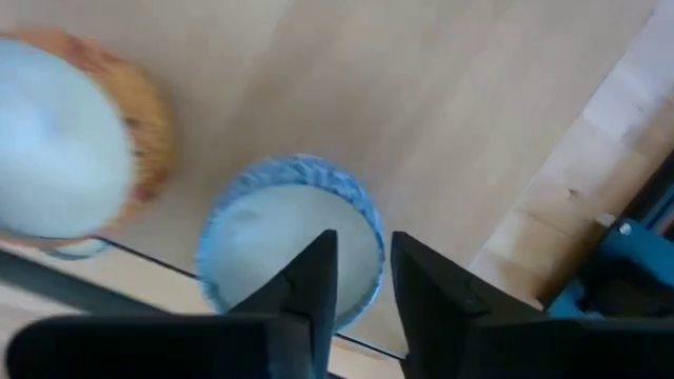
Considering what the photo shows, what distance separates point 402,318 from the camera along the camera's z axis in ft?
0.30

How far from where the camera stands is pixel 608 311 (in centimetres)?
29.7

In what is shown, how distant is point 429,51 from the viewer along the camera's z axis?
0.12 metres

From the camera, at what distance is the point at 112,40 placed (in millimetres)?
115

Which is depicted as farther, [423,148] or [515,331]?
[423,148]

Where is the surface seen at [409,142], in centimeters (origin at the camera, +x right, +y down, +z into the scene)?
(2.9, -1.8, 13.4)

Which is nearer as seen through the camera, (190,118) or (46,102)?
(46,102)

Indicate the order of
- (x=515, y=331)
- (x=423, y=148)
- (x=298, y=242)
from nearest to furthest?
(x=515, y=331) < (x=298, y=242) < (x=423, y=148)

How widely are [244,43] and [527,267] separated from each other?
1.094 feet

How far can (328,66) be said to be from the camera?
0.404 feet

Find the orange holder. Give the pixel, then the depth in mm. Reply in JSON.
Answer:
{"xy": [74, 147], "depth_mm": 97}

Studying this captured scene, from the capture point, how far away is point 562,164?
0.993 feet

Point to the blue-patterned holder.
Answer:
(290, 247)

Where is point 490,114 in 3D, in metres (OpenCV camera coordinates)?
(0.061, -0.029, 0.133)

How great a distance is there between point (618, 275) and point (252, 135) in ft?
1.10

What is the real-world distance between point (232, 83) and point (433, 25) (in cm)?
7.5

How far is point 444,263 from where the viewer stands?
0.262 feet

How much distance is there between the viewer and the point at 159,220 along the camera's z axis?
0.14m

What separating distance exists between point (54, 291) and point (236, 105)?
83 mm
